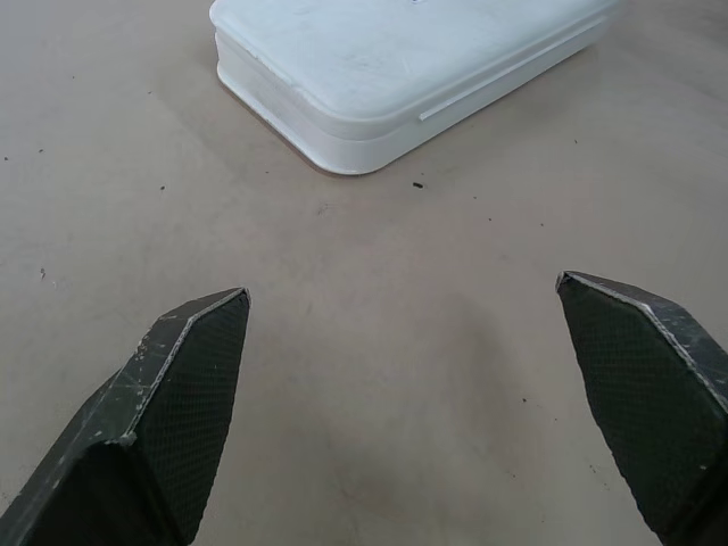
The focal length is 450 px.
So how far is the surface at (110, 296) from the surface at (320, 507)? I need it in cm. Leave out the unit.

8.9

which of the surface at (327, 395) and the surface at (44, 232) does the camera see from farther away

surface at (44, 232)

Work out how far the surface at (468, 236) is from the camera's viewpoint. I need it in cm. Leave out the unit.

16.4

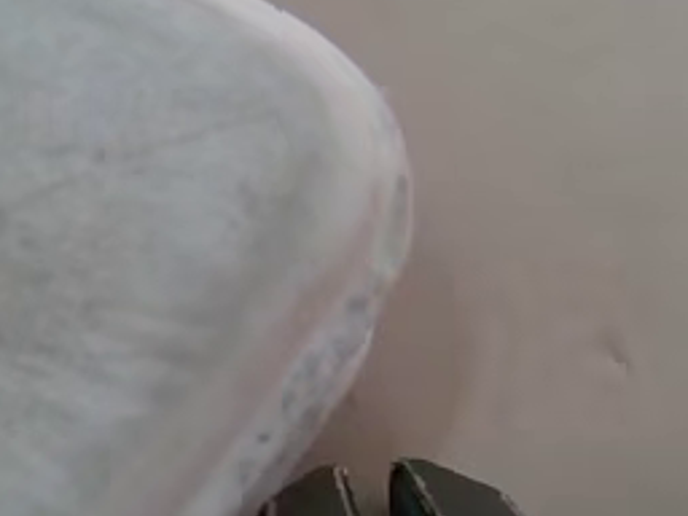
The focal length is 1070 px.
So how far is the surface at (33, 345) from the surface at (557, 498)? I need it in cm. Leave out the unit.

5.2

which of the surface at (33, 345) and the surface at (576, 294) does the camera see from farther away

surface at (576, 294)

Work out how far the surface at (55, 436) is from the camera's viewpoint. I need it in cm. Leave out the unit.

7.3

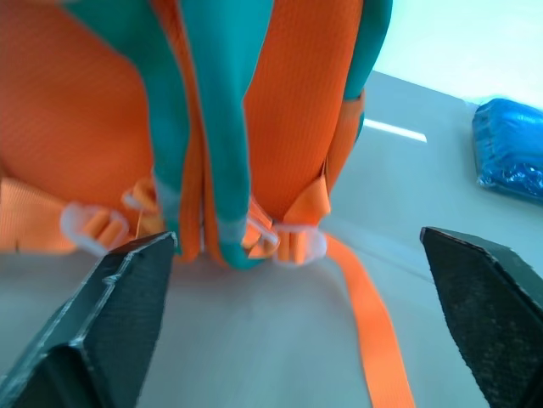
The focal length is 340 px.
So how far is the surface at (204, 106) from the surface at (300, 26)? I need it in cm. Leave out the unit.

4.4

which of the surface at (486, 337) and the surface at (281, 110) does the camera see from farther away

surface at (281, 110)

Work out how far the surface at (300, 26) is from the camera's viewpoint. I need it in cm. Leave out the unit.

11.1

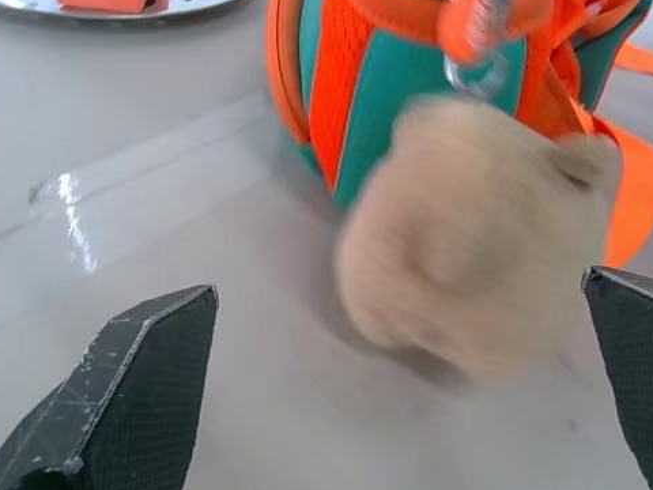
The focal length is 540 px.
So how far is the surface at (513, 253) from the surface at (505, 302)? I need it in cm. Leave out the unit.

1.4

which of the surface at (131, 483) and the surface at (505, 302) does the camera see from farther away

surface at (505, 302)

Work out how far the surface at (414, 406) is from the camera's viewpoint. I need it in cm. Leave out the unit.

16.8

